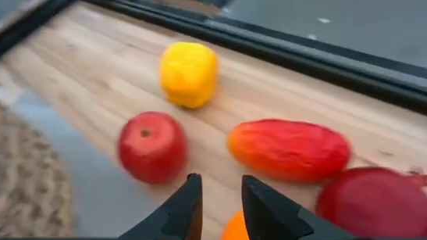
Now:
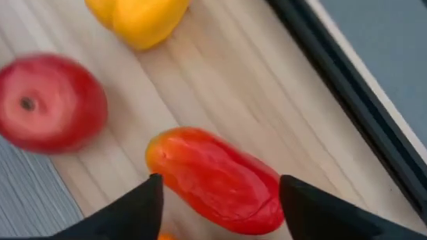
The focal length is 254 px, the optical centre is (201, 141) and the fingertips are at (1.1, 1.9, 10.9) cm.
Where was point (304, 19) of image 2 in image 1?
[296, 55]
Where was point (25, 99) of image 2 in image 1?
[144, 130]
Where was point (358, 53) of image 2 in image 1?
[342, 57]
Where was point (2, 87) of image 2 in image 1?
[128, 131]
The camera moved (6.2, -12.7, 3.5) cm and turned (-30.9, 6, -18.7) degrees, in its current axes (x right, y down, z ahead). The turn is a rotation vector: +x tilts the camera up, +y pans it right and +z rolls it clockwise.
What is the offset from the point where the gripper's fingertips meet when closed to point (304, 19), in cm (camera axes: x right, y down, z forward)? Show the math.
Same point in image 1: (296, 55)
Lens distortion: small
Without the rotation = (296, 55) rotated by (30.9, -6, 18.7) degrees = (353, -90)
Disparity in y = -90 - 19 = -109 px
Pixels from centre = -90 - 141 = -231 px
Depth = (focal length * move down - pixels from centre * move ahead) / disparity = (254 * (-12.7) - (-231) * 3.5) / (-109) = (-3225.8 - (-808.5)) / (-109) = -2417.3 / (-109) = 22.2 cm
Right of the camera = (x - centre x) * depth / focal length = (304 - 201) * 22.2 / 254 = 9.0 cm
Down from the camera = (y - centre y) * depth / focal length = (19 - 141) * 22.2 / 254 = -10.7 cm
Offset = (right, down, depth) - fingertips = (9.0, -10.7, 22.2) - (1.1, 1.9, 10.9) = (7.9, -12.6, 11.3) cm
Between the fingers? no
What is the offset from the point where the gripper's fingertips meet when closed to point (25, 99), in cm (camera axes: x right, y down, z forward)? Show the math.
Same point in image 1: (144, 130)
Lens distortion: small
Without the rotation = (144, 130) rotated by (30.9, -6, 18.7) degrees = (134, -57)
Disparity in y = -57 - 99 = -156 px
Pixels from centre = -57 - 141 = -198 px
Depth = (focal length * move down - pixels from centre * move ahead) / disparity = (254 * (-12.7) - (-198) * 3.5) / (-156) = (-3225.8 - (-693)) / (-156) = -2532.8 / (-156) = 16.2 cm
Right of the camera = (x - centre x) * depth / focal length = (25 - 201) * 16.2 / 254 = -11.2 cm
Down from the camera = (y - centre y) * depth / focal length = (99 - 141) * 16.2 / 254 = -2.7 cm
Offset = (right, down, depth) - fingertips = (-11.2, -2.7, 16.2) - (1.1, 1.9, 10.9) = (-12.3, -4.6, 5.3) cm
Between the fingers? no
